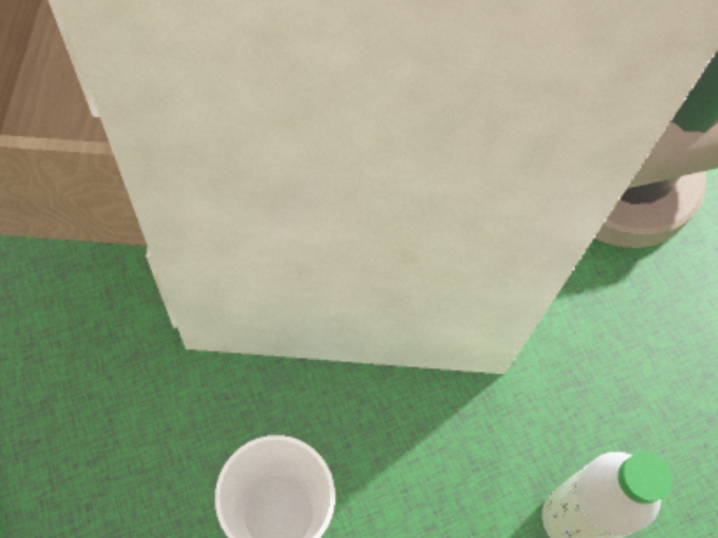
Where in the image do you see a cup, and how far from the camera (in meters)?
[275,496], 0.694 meters

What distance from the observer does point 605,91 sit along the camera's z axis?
0.387 m

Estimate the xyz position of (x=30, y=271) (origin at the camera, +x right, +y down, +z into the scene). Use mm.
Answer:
(-299, 3, 766)

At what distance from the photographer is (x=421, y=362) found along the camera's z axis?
0.738 meters

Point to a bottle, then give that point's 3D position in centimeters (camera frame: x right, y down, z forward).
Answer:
[607, 500], at (16.2, 15.1, 57.9)

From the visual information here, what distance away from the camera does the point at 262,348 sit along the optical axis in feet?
2.398

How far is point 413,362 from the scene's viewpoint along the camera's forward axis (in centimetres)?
73.9

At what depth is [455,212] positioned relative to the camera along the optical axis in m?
0.496

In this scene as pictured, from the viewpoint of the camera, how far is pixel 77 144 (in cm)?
49.1

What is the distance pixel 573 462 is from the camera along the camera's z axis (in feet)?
2.374

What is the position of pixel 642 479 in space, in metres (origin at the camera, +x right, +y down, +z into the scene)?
(0.176, 0.130, 0.552)

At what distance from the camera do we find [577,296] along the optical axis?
78.6cm
